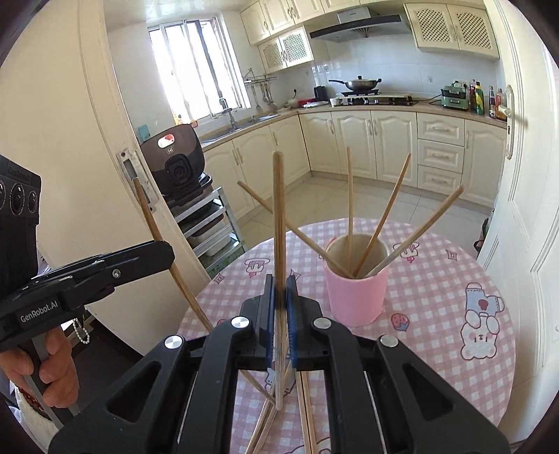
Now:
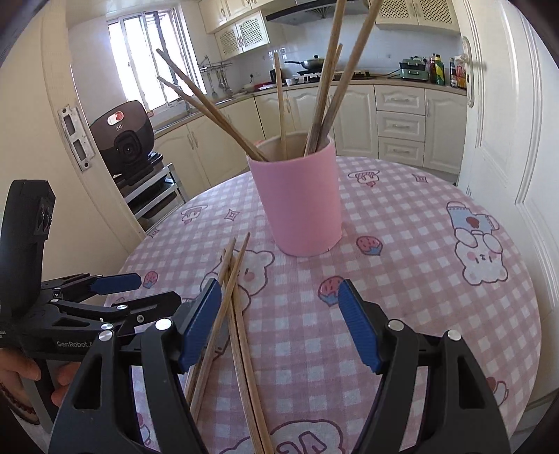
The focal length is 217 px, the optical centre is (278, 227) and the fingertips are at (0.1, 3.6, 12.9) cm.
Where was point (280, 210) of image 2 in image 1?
[342, 298]
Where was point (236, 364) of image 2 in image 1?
[299, 400]
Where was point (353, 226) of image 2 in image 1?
[391, 303]
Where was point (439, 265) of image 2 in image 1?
[446, 342]
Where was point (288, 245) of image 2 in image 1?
[342, 318]
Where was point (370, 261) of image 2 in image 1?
[398, 335]
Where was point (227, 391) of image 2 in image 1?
[291, 417]
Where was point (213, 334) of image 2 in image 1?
[284, 379]
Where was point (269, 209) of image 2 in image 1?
[334, 296]
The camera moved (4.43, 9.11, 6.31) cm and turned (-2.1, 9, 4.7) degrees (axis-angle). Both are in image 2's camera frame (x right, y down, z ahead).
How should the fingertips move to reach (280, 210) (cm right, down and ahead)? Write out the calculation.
In image 1: (342, 298)
Lens distortion: too large to triangulate
Depth by eye ≈ 19.2 cm
Right of the camera = (x − centre x) × depth ÷ focal length = (280 − 278) × 19.2 ÷ 217 = 0.2 cm
Down from the camera = (y − centre y) × depth ÷ focal length = (210 − 227) × 19.2 ÷ 217 = -1.5 cm
Offset = (right, down, depth) − fingertips = (0.2, -1.5, 19.2) − (0.1, 3.6, 12.9) = (0.1, -5.1, 6.3) cm
Between the fingers? no
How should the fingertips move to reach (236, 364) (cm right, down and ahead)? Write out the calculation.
In image 1: (299, 400)
Lens distortion: too large to triangulate
Depth by eye ≈ 14.3 cm
Right of the camera ≈ -3.3 cm
Down from the camera ≈ 10.8 cm
Offset = (right, down, depth) − fingertips = (-3.3, 10.8, 14.3) − (0.1, 3.6, 12.9) = (-3.4, 7.2, 1.4) cm
Between the fingers? no
